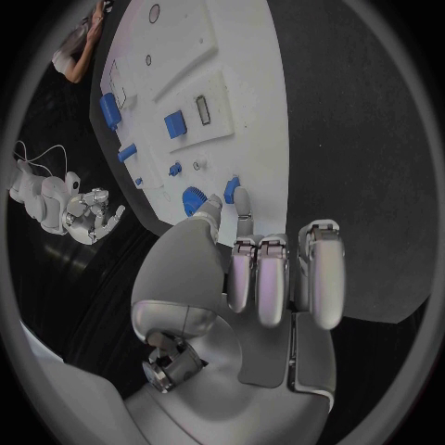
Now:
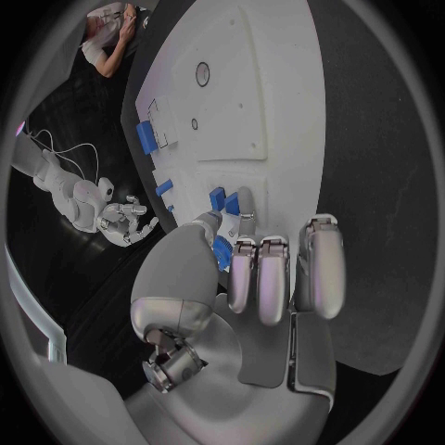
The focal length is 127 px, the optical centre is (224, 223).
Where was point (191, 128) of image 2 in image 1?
[146, 66]
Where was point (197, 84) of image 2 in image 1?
[149, 23]
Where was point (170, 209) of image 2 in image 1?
[138, 183]
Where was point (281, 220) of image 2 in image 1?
[249, 115]
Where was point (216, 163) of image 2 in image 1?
[172, 91]
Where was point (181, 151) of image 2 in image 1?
[140, 104]
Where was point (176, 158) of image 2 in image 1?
[137, 115]
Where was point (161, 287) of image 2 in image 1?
moved
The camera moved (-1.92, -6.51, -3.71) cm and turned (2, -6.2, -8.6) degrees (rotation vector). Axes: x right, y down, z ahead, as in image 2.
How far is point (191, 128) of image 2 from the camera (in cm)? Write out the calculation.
Match in image 1: (146, 66)
Lens distortion: too large to triangulate
Depth ≈ 14.5 cm
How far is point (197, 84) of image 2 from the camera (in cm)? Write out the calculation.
Match in image 1: (149, 23)
Lens distortion: too large to triangulate
Depth ≈ 10.6 cm
